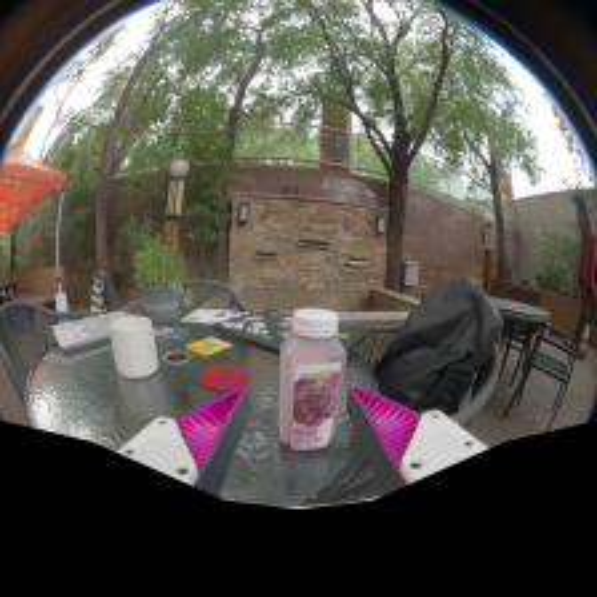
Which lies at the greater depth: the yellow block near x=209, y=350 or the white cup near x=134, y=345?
The yellow block.
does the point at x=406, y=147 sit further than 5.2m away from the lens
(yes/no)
No.
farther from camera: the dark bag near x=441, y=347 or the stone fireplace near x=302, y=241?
The stone fireplace.
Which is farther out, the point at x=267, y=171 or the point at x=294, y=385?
The point at x=267, y=171.
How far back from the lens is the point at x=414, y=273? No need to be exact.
3.6m.
